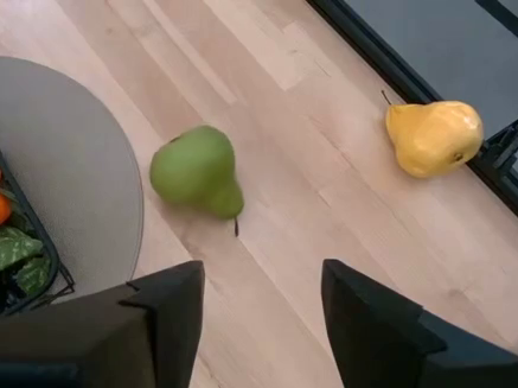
If someone pokes the right side of the green pear at pixel (x=197, y=173) from the camera's perspective, does it slide farther or closer with respect to the yellow pear at pixel (x=434, y=137)?
Answer: Farther.
Which side of the green pear at pixel (x=197, y=173), right or left from the camera's view, is farther from the yellow pear at pixel (x=434, y=137) for a hand to reach in?
Answer: Left.
